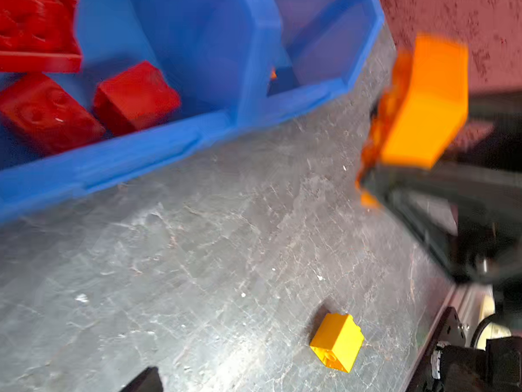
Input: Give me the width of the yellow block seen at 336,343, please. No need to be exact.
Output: Best guess: 45 mm.
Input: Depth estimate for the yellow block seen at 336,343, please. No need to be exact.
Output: 274 mm from the camera.
